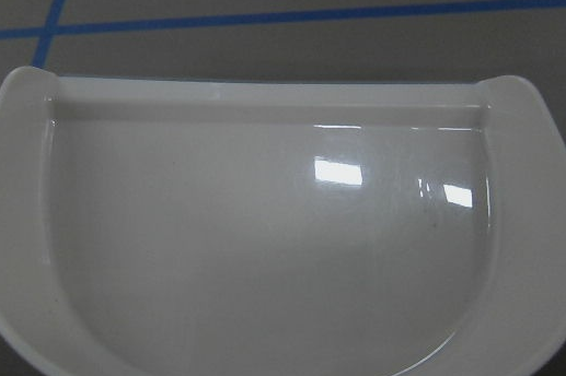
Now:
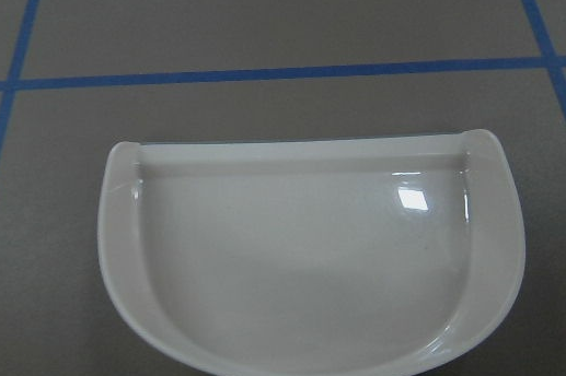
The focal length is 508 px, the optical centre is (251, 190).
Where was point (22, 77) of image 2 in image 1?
[60, 22]
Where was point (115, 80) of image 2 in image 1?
[154, 25]
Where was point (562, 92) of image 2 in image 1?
out of view
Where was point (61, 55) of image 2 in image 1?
[100, 2]
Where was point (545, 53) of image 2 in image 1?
out of view
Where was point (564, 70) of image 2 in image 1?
out of view
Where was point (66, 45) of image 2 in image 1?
out of view
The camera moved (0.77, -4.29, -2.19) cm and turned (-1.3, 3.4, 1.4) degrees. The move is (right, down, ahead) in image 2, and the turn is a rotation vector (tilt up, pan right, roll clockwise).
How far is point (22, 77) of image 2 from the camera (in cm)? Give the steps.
Same point in image 1: (60, 22)
Lens distortion: small
With the camera's turn undone = (60, 22) rotated by (1.3, -3.4, -1.4) degrees = (19, 10)
Shift in y = 10 − 77 = -67 px
Pixels from centre = 10 − 190 = -180 px
Depth = (focal length × move down − pixels from centre × move ahead) ÷ shift = (508 × (-4.29) − (-180) × (-2.19)) ÷ (-67) = (-2179.32 − 394.2) ÷ (-67) = -2573.52 ÷ (-67) = 38.4 cm
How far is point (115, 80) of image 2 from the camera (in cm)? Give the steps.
Same point in image 1: (154, 25)
Lens distortion: small
With the camera's turn undone = (154, 25) rotated by (1.3, -3.4, -1.4) degrees = (117, 13)
Shift in y = 13 − 80 = -67 px
Pixels from centre = 13 − 190 = -177 px
Depth = (focal length × move down − pixels from centre × move ahead) ÷ shift = (508 × (-4.29) − (-177) × (-2.19)) ÷ (-67) = (-2179.32 − 387.63) ÷ (-67) = -2566.95 ÷ (-67) = 38.3 cm
